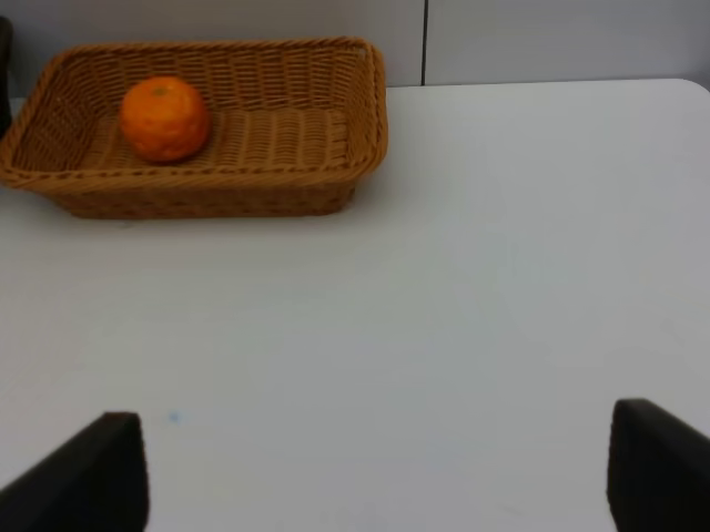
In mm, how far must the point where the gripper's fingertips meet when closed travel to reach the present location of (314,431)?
309

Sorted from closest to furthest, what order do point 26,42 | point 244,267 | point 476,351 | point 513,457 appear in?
point 513,457
point 476,351
point 244,267
point 26,42

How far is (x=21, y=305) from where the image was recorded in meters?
0.500

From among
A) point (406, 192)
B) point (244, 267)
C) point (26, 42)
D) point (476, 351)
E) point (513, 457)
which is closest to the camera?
point (513, 457)

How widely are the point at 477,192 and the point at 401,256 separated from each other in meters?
0.100

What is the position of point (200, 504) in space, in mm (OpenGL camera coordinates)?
(-88, -136, -390)

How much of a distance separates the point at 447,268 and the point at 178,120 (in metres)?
0.257

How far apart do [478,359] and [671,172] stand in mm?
267

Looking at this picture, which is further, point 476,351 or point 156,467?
point 476,351

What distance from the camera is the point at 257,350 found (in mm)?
463

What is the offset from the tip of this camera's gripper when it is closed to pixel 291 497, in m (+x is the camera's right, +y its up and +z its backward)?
(-0.040, -0.101, -0.271)

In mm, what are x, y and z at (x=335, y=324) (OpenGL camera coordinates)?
(-12, -38, -477)

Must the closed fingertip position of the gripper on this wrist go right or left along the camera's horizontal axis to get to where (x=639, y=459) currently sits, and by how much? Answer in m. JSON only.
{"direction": "right", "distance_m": 0.043}

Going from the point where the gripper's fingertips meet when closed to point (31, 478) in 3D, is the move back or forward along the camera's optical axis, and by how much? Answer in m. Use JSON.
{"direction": "back", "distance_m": 0.026}

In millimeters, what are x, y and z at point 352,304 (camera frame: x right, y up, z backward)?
(0, -25, -489)

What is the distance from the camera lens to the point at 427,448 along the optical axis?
0.408 metres

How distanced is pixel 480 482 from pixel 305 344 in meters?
0.149

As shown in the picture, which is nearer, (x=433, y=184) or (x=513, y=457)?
(x=513, y=457)

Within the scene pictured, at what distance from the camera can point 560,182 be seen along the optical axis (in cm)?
57.2

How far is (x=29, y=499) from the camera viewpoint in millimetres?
90

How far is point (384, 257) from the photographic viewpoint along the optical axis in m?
0.520

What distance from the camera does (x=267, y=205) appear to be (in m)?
0.533

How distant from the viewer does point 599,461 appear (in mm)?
399

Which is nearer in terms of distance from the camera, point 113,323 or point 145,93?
point 113,323

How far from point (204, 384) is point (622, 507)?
14.10 inches

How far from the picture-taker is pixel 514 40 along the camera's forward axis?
64.0cm

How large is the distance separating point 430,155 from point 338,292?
180mm
